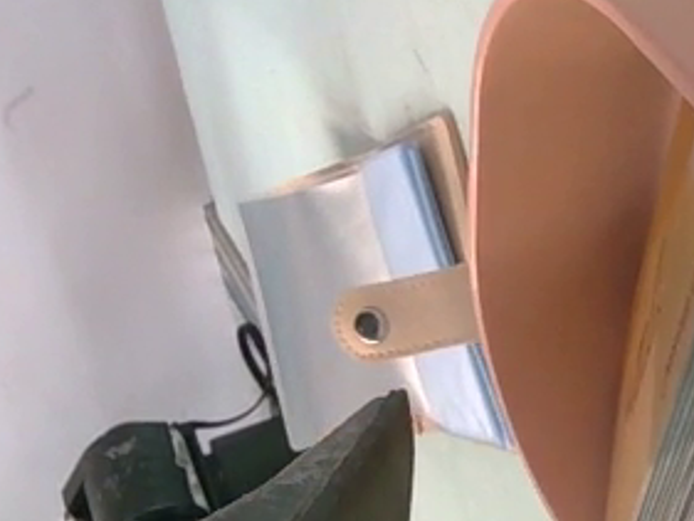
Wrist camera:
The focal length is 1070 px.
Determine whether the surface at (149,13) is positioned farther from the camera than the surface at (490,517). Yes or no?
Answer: yes
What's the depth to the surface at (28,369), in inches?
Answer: 38.1
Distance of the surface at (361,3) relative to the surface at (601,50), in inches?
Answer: 8.4
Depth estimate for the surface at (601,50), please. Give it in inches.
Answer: 5.7
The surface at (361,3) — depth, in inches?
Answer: 13.8
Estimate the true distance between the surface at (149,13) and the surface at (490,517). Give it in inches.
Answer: 23.3
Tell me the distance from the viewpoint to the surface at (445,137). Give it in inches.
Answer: 11.9
